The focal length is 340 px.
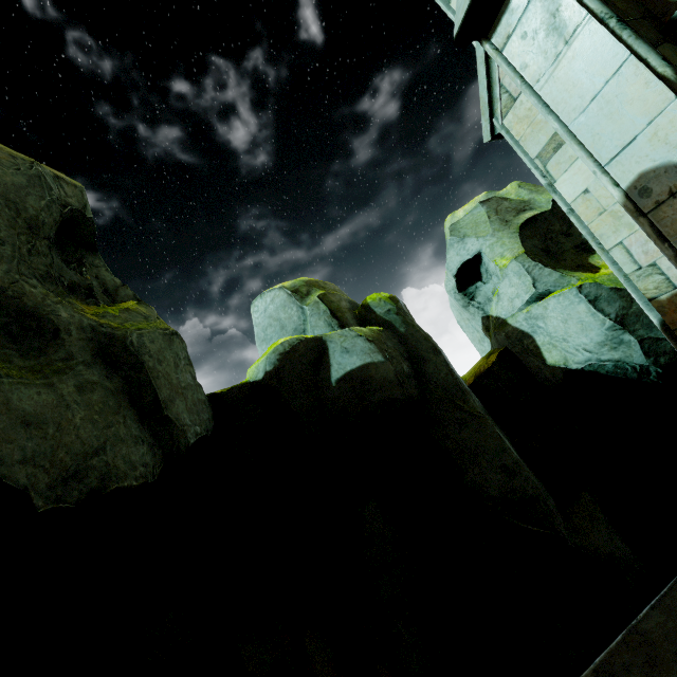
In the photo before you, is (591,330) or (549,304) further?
(549,304)

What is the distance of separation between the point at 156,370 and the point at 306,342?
2.38 m

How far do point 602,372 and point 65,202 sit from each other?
319 inches

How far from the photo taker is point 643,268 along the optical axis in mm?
4258

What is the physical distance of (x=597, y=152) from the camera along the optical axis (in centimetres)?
314

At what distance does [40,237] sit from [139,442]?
237 cm

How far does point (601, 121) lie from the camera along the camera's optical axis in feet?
9.96

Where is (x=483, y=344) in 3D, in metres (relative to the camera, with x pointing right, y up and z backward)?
(4.01, -0.16, -9.34)

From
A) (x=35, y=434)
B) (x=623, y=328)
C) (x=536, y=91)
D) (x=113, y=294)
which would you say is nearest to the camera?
(x=35, y=434)

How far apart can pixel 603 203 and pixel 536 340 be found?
8.73ft

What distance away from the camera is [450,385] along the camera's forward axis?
5961mm

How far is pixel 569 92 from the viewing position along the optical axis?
318 centimetres

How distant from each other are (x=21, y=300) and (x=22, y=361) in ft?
1.91

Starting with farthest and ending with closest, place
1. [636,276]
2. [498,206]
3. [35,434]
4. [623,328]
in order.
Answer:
1. [498,206]
2. [623,328]
3. [636,276]
4. [35,434]

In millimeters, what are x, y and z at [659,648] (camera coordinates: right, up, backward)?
(2319, -2243, -2445)

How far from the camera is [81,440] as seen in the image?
294cm

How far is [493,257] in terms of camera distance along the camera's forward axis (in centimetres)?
726

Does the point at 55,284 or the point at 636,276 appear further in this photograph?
the point at 636,276

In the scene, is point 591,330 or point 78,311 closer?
point 78,311

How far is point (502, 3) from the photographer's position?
3.42 meters

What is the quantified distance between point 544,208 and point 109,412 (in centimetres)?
881

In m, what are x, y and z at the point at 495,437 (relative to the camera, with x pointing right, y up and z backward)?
(2.43, -1.53, -5.25)

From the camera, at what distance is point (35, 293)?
3.20 m
